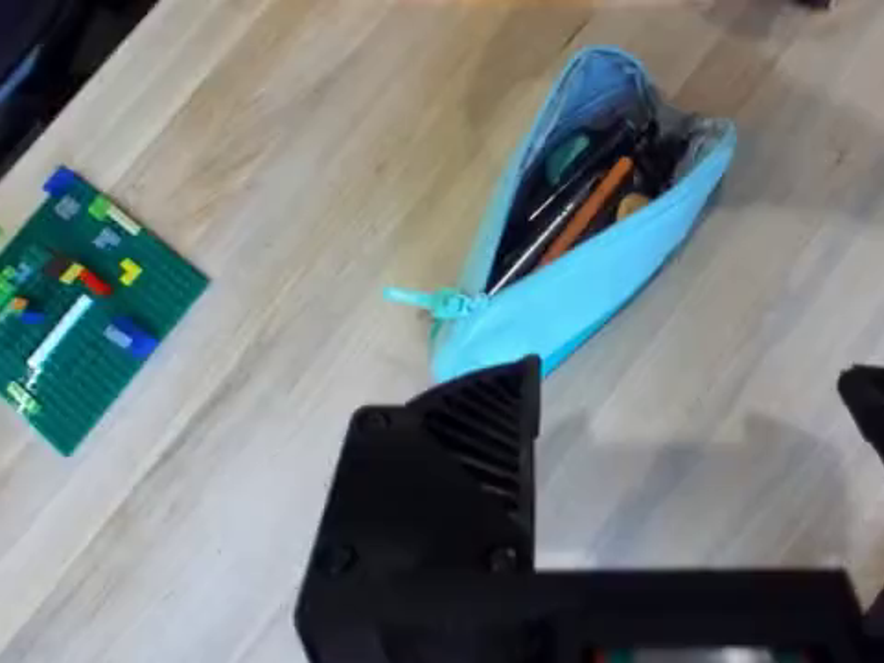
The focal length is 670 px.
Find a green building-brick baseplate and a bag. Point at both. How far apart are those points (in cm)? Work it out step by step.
Green building-brick baseplate: pixel (76, 232), depth: about 51.6 cm
Bag: pixel (551, 310), depth: about 39.2 cm
Difference across the image: about 37.0 cm
Depth difference = 51.6 - 39.2 = 12.4 cm
Distance = sqrt(difference across the image^2 + depth difference^2) = sqrt(37.0^2 + 12.4^2) = 39.0 cm
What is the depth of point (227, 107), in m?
0.531
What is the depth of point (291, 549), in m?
0.448
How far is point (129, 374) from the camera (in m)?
0.490
